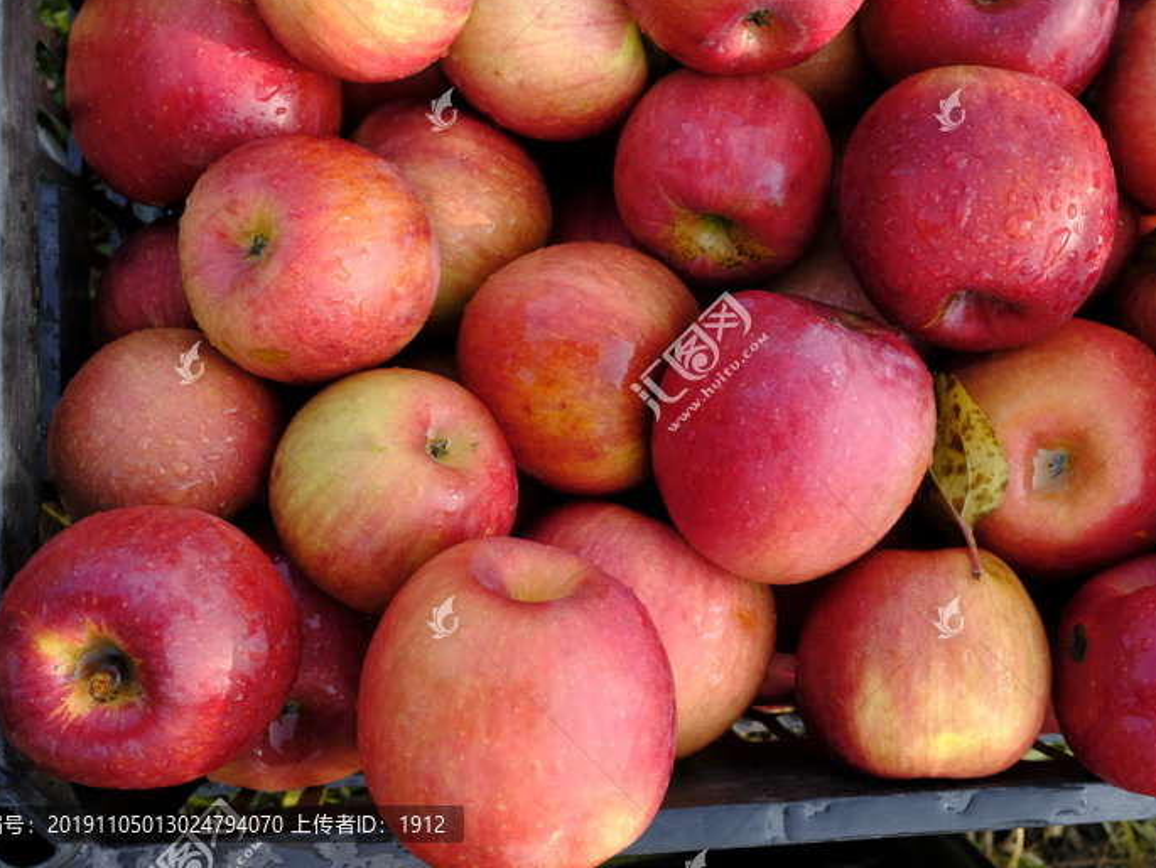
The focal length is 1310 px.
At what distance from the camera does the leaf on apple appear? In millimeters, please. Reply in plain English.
Along the camera's viewing axis, the leaf on apple is 338 millimetres out.
